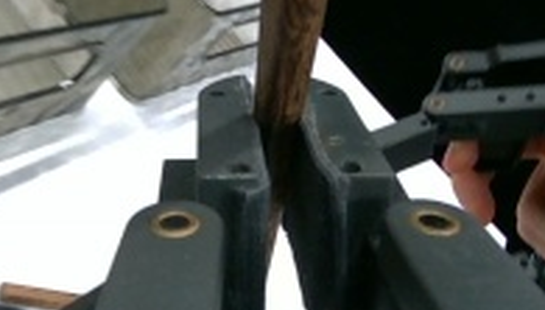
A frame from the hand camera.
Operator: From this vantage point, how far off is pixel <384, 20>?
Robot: Approximately 115.6 centimeters
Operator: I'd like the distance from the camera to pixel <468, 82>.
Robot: Approximately 24.5 centimeters
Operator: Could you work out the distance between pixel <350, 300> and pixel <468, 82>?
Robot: Approximately 18.3 centimeters
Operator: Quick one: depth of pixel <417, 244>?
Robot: Approximately 6.9 centimeters
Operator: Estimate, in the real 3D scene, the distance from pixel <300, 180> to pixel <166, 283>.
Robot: Approximately 3.7 centimeters
